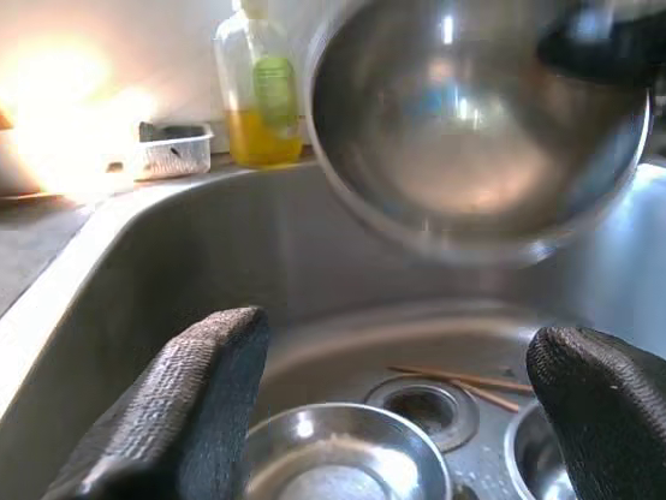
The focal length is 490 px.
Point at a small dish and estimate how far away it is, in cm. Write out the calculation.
Location: (334, 493)
Endpoints: (244, 490), (451, 490)
Size in the image = 451 − 244 = 207 px
Actual size ≈ 14.8 cm
Depth = focal length × actual size / size in the image = 490 × 14.8 / 207 = 35.0 cm
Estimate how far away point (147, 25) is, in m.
0.448
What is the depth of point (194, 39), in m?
0.461
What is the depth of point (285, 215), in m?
0.481
